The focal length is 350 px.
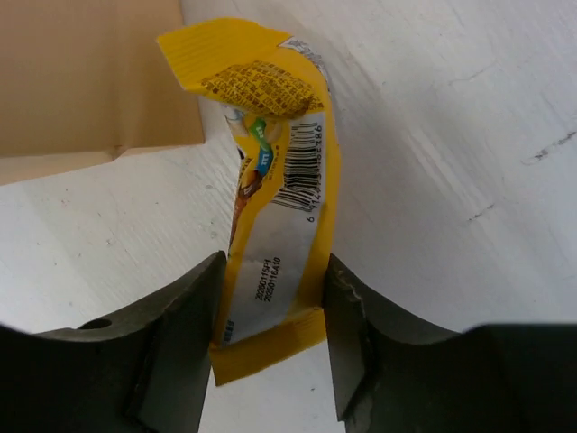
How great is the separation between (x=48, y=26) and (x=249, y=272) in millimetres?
81

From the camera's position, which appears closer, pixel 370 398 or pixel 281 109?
pixel 370 398

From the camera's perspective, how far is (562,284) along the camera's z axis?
13.9cm

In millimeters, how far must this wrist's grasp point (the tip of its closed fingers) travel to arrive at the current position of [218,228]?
32

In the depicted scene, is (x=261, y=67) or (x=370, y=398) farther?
(x=261, y=67)

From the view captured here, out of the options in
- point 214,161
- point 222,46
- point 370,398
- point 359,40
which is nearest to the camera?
point 370,398

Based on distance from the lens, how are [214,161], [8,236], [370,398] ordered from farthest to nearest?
[8,236] > [214,161] > [370,398]

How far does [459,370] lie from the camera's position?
0.040m

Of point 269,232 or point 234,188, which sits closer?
point 269,232

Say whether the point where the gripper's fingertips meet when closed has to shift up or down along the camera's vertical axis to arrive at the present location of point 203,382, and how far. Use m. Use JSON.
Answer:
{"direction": "down", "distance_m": 0.034}

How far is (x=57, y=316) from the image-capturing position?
0.196 m

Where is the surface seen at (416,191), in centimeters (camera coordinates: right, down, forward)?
(5.1, -1.2, 14.1)

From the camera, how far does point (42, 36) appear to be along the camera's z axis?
77 mm

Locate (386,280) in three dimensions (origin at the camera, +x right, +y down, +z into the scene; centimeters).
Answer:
(4.2, 2.6, 15.3)

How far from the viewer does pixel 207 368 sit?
0.379 ft

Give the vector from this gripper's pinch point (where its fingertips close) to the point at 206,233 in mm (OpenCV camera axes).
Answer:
(-32, -11, 15)

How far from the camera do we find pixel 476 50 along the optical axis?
0.409ft

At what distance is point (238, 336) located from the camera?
4.66 inches

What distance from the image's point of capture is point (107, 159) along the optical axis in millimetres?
104

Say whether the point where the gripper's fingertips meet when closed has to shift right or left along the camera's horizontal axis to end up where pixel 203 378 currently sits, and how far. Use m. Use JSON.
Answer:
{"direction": "left", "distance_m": 0.021}

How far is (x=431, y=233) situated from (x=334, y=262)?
1.78 inches

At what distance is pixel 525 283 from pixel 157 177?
164 mm

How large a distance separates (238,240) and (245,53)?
56 millimetres

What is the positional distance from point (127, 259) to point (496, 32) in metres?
0.184

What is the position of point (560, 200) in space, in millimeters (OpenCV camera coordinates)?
(102, -8, 132)

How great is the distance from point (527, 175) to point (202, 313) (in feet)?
0.417

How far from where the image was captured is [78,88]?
8.7 cm
